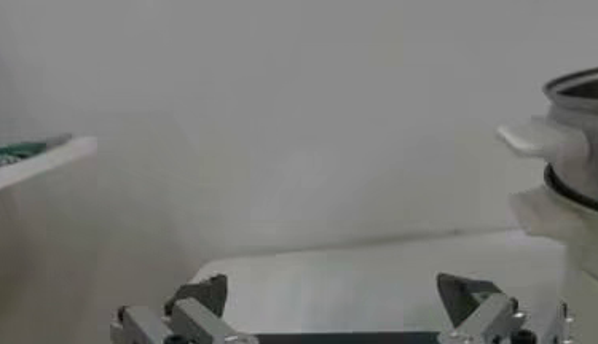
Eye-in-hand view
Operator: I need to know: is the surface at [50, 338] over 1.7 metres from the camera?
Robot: Nope
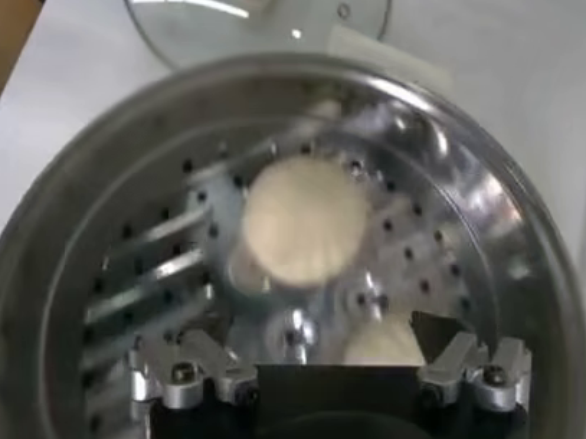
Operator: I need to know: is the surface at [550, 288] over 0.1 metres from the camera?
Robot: Yep
